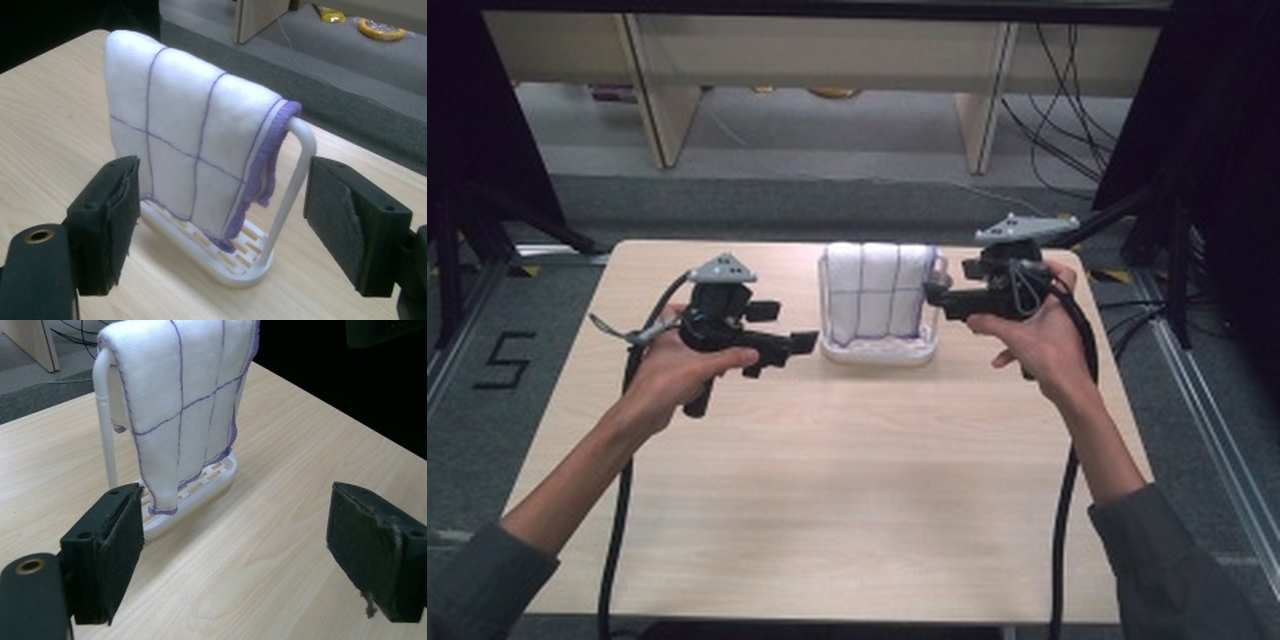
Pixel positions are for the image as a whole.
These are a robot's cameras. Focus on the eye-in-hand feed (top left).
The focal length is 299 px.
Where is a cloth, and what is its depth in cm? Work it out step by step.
Position in the image: (179, 141)
Edges: (109, 109), (274, 182)
Apparent size = sqrt((274 - 109)^2 + (182 - 109)^2) = 180 px
Physical size ≈ 13.1 cm
Depth = focal length * physical size / apparent size = 299 * 13.1 / 180 = 21.8 cm
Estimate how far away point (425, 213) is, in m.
0.329
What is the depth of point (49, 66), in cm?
52.7
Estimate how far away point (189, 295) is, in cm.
27.8
